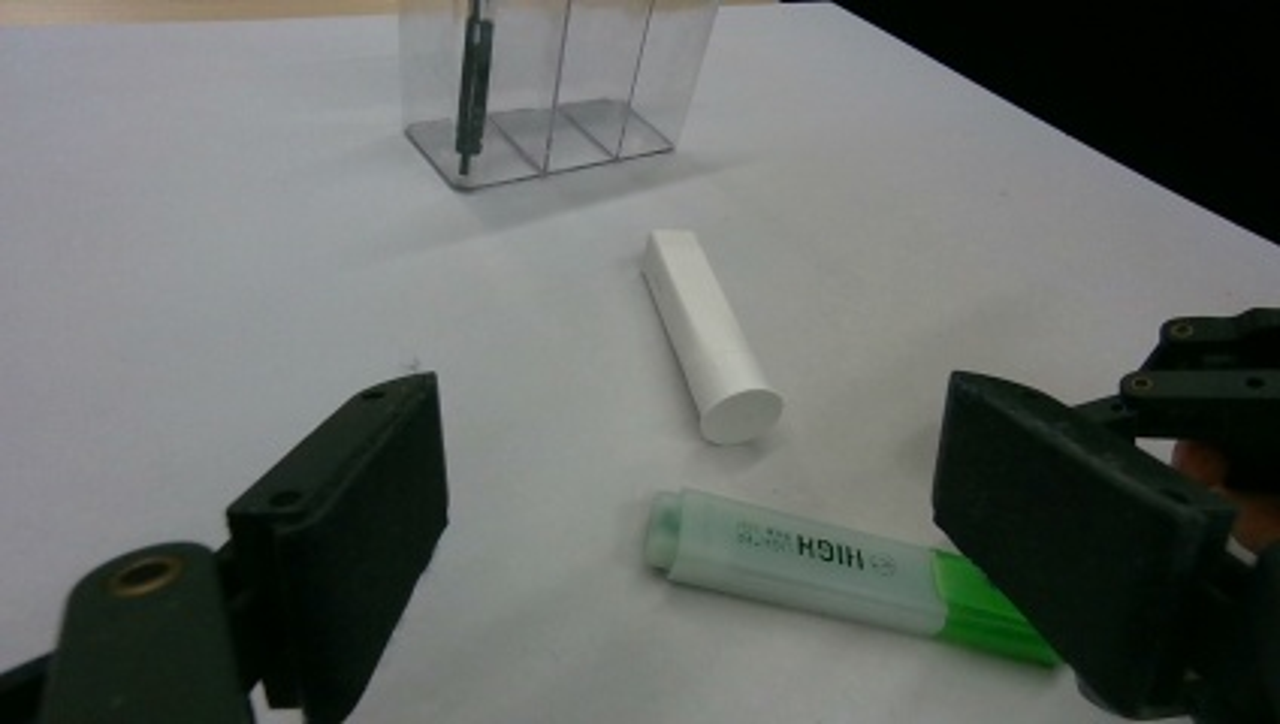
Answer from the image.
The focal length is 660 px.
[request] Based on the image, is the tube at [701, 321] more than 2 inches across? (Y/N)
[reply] N
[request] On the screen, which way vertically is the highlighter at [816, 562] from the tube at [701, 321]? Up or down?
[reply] down
